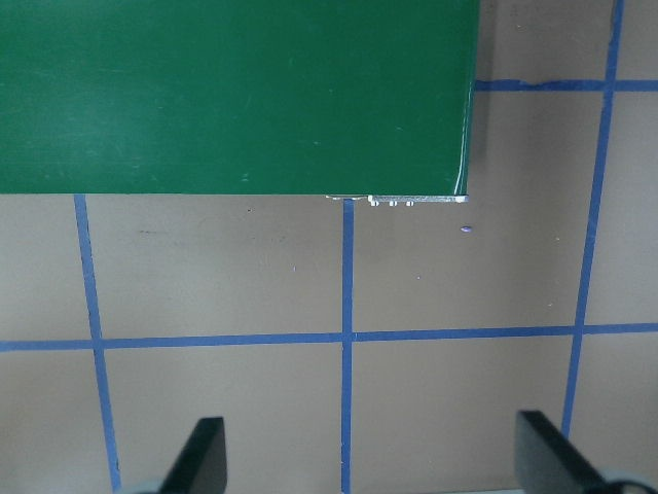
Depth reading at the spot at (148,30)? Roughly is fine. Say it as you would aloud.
Three hundred forty-one millimetres
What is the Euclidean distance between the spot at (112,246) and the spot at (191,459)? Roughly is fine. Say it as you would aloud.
Three hundred sixty-nine millimetres
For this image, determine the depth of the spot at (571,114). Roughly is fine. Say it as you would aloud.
Four hundred thirty-five millimetres
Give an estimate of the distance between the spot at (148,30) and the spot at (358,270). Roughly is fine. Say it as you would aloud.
Two hundred sixty-six millimetres
